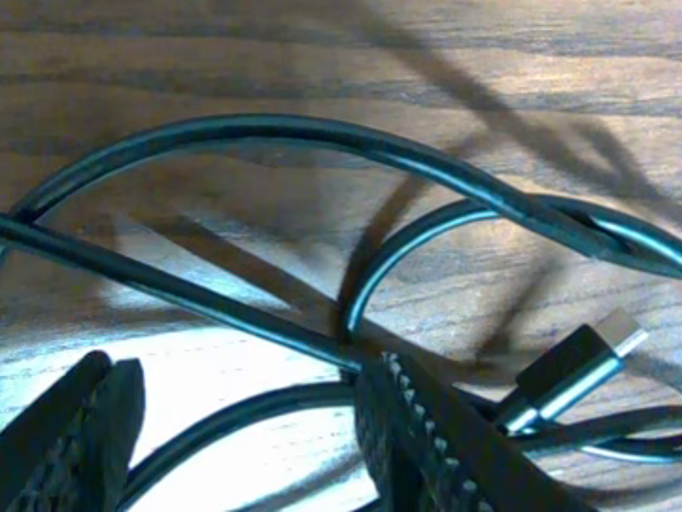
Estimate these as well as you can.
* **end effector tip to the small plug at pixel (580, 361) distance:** 6.9 cm
